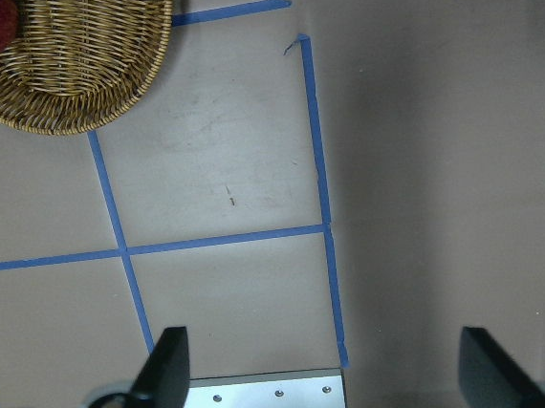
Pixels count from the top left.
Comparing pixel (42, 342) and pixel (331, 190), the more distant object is pixel (42, 342).
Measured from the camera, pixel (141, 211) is 20.2 inches away.
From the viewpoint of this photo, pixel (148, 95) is 18.3 inches away.
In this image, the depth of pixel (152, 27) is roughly 16.7 inches.
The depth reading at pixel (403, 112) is 17.9 inches.
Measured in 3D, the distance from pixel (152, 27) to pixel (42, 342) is 16.9 inches.
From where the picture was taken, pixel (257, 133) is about 18.6 inches away.
